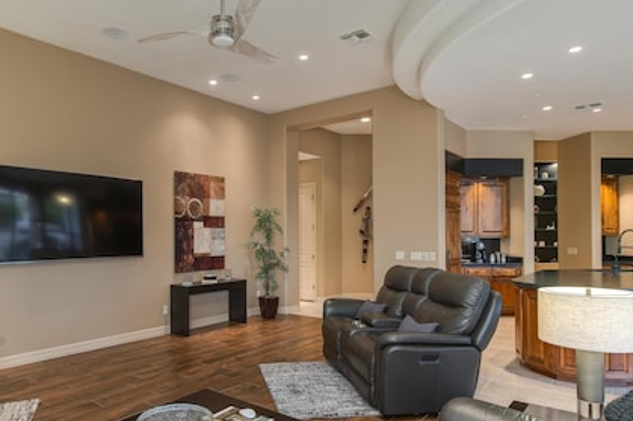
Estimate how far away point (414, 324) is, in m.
3.81
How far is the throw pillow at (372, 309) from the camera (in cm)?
481.6
